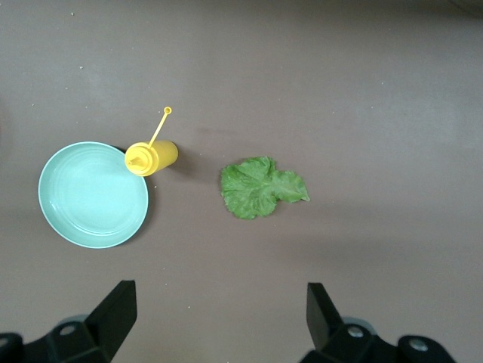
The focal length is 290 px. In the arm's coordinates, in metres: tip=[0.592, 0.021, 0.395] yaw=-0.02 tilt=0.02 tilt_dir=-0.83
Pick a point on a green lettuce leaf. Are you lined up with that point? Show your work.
Green lettuce leaf: pixel (253, 185)
Going straight down, the gripper lands at: (232, 187)
Offset right in the image ≈ 0.040 m
Offset up in the image ≈ 0.003 m
Image right, in the arm's axes = (cos(yaw), sin(yaw)) = (cos(-0.02), sin(-0.02)) = (1.000, -0.020)
Image up, in the arm's axes = (-sin(yaw), cos(yaw)) = (0.020, 1.000)
Move = offset right · image right + offset up · image up = 0.040 · (1.000, -0.020) + 0.003 · (0.020, 1.000) = (0.040, 0.002) m
Target = tip + move = (0.592, 0.021) + (0.040, 0.002) = (0.632, 0.023) m
Distance to move = √(0.040² + 0.002²) = 0.040 m
Lined up (within 0.02 m)? 0.040 ≥ 0.02, so no
